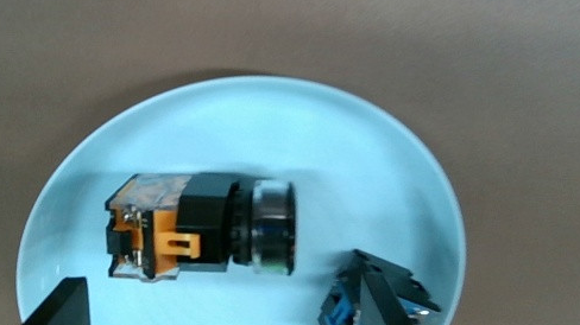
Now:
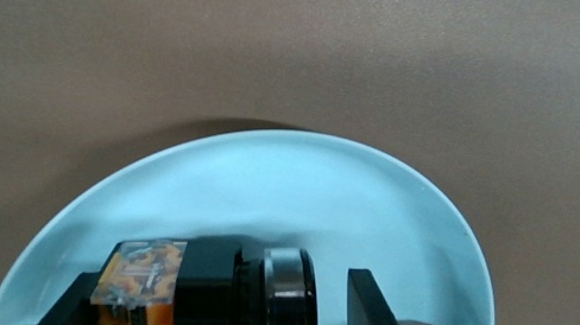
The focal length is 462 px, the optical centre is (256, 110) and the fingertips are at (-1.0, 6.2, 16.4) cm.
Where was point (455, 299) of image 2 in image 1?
[431, 237]
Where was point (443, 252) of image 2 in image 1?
[420, 193]
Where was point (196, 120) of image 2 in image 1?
[195, 69]
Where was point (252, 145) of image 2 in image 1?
[245, 90]
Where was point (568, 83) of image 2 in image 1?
[546, 38]
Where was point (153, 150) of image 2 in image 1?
[159, 94]
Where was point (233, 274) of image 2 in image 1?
[228, 195]
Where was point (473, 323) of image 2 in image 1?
[447, 258]
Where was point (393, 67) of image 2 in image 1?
[374, 22]
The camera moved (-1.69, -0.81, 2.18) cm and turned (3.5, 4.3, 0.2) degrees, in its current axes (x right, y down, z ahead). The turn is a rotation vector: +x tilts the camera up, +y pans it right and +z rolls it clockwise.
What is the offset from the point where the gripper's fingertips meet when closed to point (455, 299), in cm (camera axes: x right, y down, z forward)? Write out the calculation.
In image 1: (431, 237)
Lens distortion: small
Without the rotation = (431, 237) rotated by (-3.5, -4.3, -0.2) degrees = (396, 264)
Shift in x = 396 - 455 = -59 px
Pixels from centre = 396 - 256 = 140 px
Depth = (focal length * move right - pixels from centre * move ahead) / shift = (462 * (-1.69) - 140 * 2.18) / (-59) = (-780.78 - 305.2) / (-59) = -1085.98 / (-59) = 18.4 cm
Right of the camera = (x - centre x) * depth / focal length = (455 - 256) * 18.4 / 462 = 7.9 cm
Down from the camera = (y - centre y) * depth / focal length = (299 - 110) * 18.4 / 462 = 7.5 cm
From the fingertips = (right, down, depth) - fingertips = (7.9, 7.5, 18.4) - (-1.0, 6.2, 16.4) = (8.9, 1.3, 2.0) cm
Between the fingers? no
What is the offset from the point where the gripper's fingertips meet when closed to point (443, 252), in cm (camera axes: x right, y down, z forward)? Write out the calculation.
In image 1: (420, 193)
Lens distortion: small
Without the rotation = (420, 193) rotated by (-3.5, -4.3, -0.2) degrees = (384, 220)
Shift in x = 384 - 443 = -59 px
Pixels from centre = 384 - 256 = 128 px
Depth = (focal length * move right - pixels from centre * move ahead) / shift = (462 * (-1.69) - 128 * 2.18) / (-59) = (-780.78 - 279.04) / (-59) = -1059.82 / (-59) = 18.0 cm
Right of the camera = (x - centre x) * depth / focal length = (443 - 256) * 18.0 / 462 = 7.3 cm
Down from the camera = (y - centre y) * depth / focal length = (252 - 110) * 18.0 / 462 = 5.5 cm
From the fingertips = (right, down, depth) - fingertips = (7.3, 5.5, 18.0) - (-1.0, 6.2, 16.4) = (8.3, -0.7, 1.6) cm
Between the fingers? no
